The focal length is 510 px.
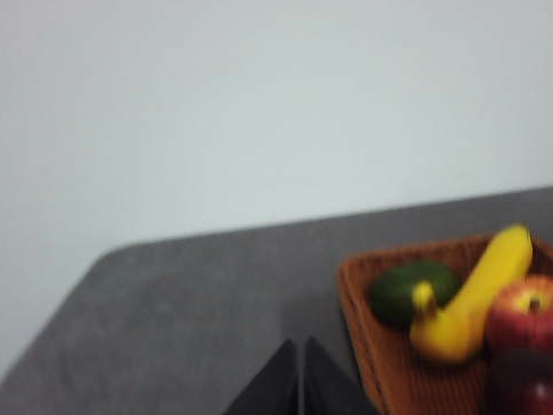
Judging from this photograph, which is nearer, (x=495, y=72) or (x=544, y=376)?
(x=544, y=376)

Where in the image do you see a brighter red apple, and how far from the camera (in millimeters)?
(539, 316), 340 millimeters

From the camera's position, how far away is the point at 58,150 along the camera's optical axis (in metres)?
0.722

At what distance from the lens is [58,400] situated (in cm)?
45.2

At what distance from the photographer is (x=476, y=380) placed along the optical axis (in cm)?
38.1

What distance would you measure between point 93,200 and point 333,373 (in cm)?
70.4

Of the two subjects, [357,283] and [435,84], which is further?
[435,84]

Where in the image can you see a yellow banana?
(476,292)

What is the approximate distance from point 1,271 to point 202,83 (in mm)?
410

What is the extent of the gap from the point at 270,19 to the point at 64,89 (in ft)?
0.925

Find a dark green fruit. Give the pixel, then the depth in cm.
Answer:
(396,293), 43.5 cm

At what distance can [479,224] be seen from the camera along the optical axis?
666 millimetres

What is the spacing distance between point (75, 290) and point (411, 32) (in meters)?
0.542

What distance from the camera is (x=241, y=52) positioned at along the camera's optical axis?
0.682 meters

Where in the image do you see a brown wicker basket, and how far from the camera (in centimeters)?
[383, 378], 32.1 centimeters

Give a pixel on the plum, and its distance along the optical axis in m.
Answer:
(537, 413), 0.281 m

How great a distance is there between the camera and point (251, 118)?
2.338 ft

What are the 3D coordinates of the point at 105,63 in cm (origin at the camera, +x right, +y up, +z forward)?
(-21.9, 18.4, 68.3)

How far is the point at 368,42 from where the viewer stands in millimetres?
681

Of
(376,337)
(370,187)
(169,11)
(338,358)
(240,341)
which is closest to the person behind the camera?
(376,337)

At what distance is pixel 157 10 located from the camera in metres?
0.662

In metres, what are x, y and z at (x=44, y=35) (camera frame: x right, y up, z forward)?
(-0.287, 0.213, 0.670)
